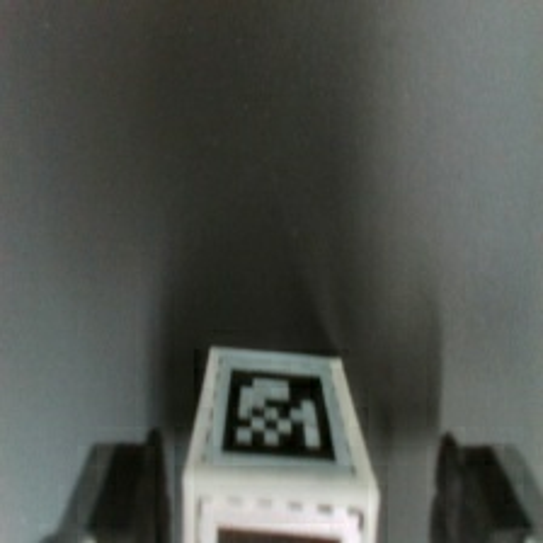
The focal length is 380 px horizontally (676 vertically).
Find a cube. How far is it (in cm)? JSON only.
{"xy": [277, 454], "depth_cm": 6.4}
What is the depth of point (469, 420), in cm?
9.4
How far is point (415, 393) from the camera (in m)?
0.09
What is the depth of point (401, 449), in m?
0.10
